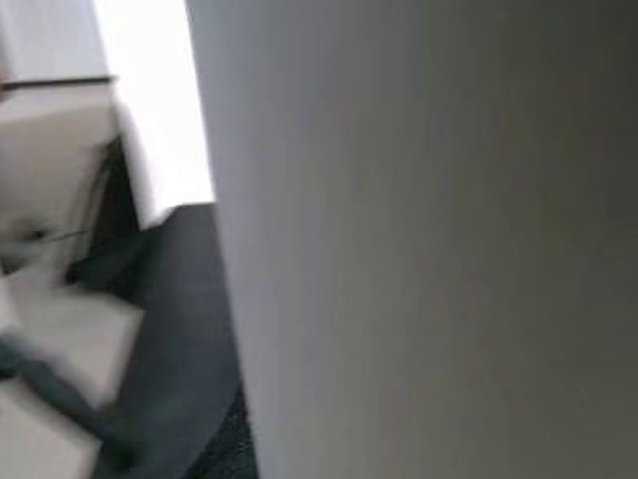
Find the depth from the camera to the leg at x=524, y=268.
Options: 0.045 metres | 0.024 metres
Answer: 0.045 metres
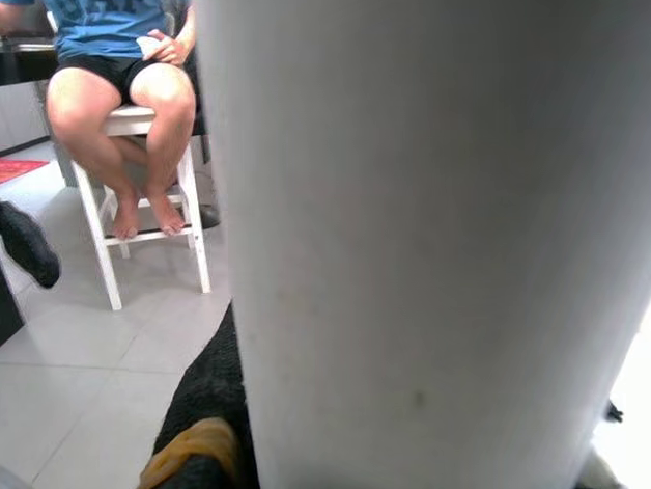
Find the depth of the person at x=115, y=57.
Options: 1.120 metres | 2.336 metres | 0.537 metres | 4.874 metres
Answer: 1.120 metres
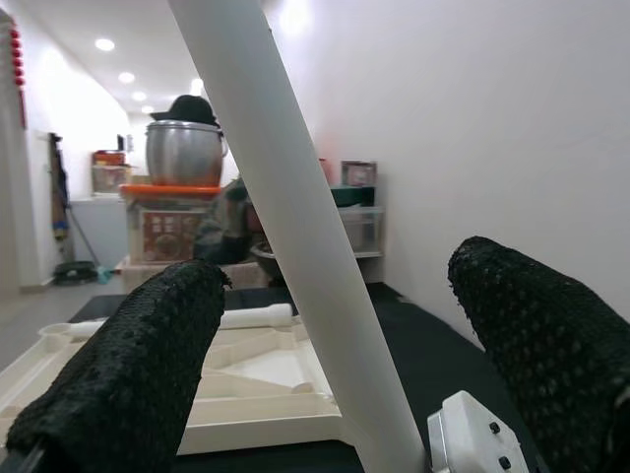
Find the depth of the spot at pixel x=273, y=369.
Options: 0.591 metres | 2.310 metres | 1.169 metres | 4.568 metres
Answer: 0.591 metres
